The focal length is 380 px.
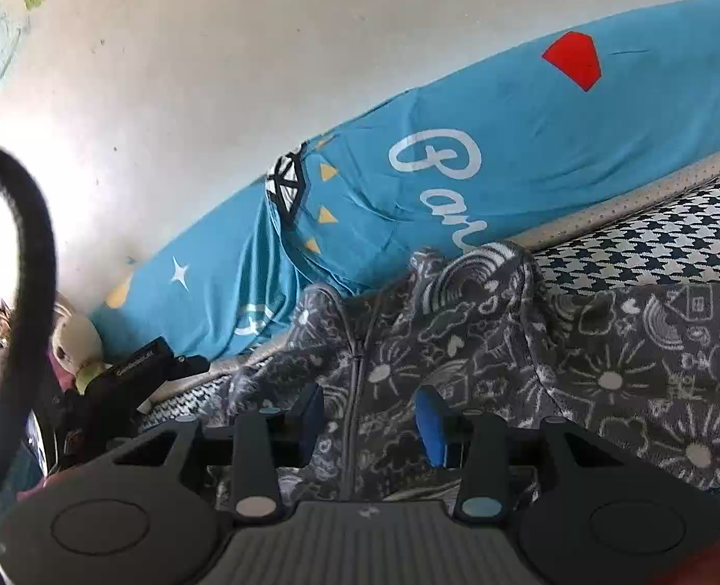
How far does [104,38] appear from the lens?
36.4 centimetres

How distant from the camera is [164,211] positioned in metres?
0.527

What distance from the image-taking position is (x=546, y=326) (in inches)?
9.01

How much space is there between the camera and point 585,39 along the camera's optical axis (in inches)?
10.27

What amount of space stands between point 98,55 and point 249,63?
25.6 centimetres

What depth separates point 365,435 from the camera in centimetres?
26.4

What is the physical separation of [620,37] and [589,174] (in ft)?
0.504

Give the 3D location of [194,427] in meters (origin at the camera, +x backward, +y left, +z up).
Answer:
(-0.081, 0.039, -0.032)

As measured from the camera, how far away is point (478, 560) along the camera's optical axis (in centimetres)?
4.3

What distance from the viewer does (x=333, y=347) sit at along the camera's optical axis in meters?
0.328

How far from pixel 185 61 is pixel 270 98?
13.3cm

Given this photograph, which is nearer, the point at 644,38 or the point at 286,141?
the point at 644,38

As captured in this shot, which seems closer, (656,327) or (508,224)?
(656,327)

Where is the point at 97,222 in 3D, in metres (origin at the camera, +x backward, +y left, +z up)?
(-0.555, 0.463, 0.127)

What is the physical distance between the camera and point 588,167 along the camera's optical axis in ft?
0.986

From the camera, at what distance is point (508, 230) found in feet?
1.137

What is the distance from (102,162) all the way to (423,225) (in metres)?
0.506

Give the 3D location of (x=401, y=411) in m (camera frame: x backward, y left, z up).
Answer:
(-0.259, -0.029, -0.083)

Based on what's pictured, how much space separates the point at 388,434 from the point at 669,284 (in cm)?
23.1

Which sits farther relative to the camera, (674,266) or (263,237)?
(263,237)

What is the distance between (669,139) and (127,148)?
26.87 inches

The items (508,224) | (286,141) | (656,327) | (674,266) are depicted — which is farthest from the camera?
(286,141)

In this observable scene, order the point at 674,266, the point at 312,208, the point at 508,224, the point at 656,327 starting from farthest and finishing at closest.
1. the point at 312,208
2. the point at 508,224
3. the point at 674,266
4. the point at 656,327
